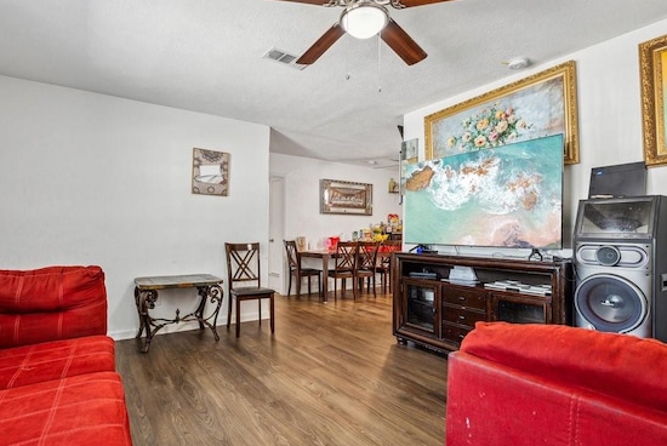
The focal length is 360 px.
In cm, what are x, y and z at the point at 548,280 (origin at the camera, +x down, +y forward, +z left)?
(44, 285, -165)

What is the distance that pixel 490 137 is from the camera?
3.28 metres

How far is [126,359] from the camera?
299cm

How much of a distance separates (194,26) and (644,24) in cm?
293

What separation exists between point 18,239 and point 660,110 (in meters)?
4.98

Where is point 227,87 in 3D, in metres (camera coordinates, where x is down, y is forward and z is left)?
(-1.27, 3.34, 1.00)

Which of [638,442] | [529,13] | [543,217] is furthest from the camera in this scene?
[543,217]

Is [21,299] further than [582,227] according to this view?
No

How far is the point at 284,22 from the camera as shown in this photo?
232cm

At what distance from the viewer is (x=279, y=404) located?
227 centimetres

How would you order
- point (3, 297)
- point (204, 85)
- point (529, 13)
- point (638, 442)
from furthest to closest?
1. point (204, 85)
2. point (529, 13)
3. point (3, 297)
4. point (638, 442)

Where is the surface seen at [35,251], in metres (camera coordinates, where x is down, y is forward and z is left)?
(0.26, 3.18, 2.69)

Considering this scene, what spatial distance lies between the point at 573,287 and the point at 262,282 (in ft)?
10.7

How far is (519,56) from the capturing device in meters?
2.81

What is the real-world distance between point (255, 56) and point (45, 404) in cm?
247

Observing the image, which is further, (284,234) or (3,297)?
(284,234)

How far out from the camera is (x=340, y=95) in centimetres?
355

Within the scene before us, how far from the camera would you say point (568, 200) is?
2.82 m

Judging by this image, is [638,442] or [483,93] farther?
[483,93]

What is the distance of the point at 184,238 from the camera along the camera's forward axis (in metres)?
3.96

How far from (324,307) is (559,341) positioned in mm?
4511

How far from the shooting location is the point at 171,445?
5.95 feet

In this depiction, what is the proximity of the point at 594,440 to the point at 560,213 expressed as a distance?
7.40 ft
